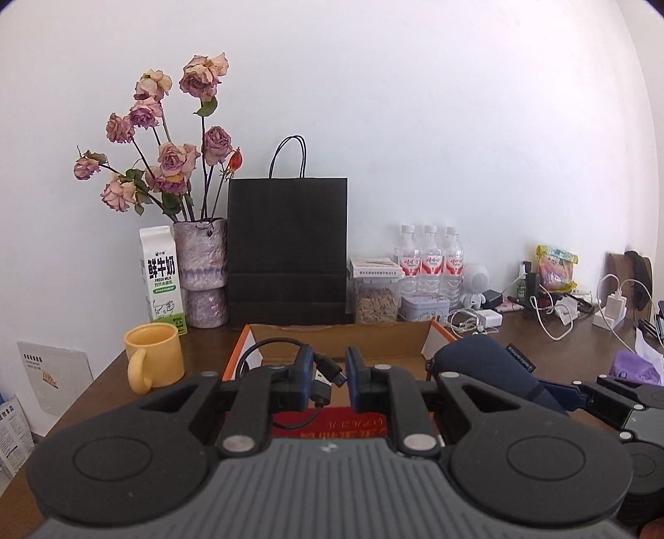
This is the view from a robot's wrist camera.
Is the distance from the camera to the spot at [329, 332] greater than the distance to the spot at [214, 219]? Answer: No
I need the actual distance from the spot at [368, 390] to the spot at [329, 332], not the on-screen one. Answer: About 42.2 cm
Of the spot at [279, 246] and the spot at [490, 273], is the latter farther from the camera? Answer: Yes
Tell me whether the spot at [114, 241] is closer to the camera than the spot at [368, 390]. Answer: No
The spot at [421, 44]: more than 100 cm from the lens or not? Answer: No
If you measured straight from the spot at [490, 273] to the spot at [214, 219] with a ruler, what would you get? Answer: About 74.9 cm
